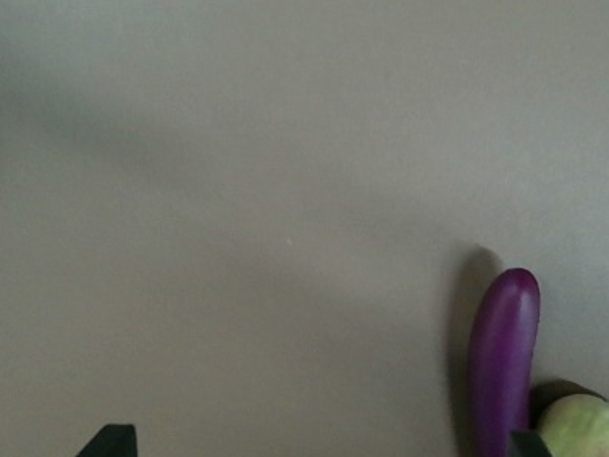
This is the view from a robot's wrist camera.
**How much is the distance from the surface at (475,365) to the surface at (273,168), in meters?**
0.174 m

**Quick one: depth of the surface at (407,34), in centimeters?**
36.6 cm

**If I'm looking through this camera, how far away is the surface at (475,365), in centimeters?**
38.1 cm

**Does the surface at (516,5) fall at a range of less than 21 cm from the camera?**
no

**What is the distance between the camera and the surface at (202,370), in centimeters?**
40.8 cm

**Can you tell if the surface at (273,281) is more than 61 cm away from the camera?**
no

